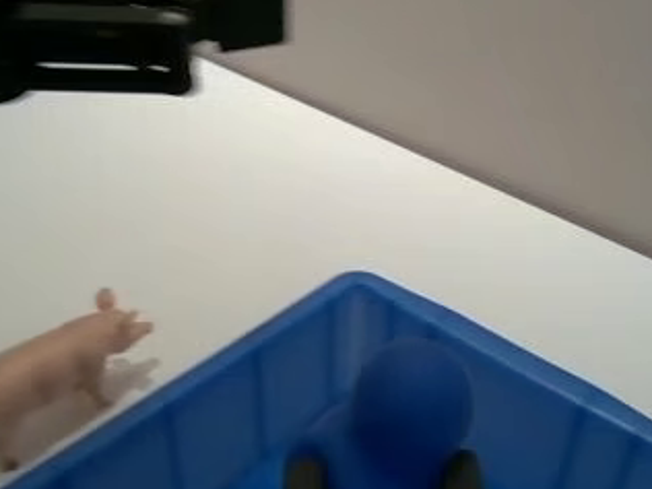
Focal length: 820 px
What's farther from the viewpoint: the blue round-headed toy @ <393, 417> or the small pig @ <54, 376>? the small pig
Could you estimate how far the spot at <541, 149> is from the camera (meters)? The spot at <541, 149> sits about 0.557 meters away.
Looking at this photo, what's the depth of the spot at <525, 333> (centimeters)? Depth: 45.8 centimeters.
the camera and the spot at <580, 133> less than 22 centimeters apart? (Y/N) N
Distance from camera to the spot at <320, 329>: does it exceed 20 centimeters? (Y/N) Y
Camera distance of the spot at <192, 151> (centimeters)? The camera is 61.5 centimeters from the spot at <192, 151>.
